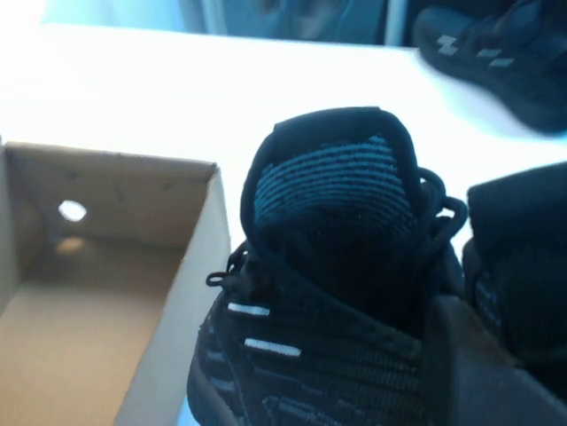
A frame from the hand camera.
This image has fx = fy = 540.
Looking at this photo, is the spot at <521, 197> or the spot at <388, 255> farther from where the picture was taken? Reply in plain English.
That would be the spot at <388, 255>.
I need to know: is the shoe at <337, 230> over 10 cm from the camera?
yes
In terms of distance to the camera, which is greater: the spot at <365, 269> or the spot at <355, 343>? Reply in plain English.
The more distant is the spot at <365, 269>.
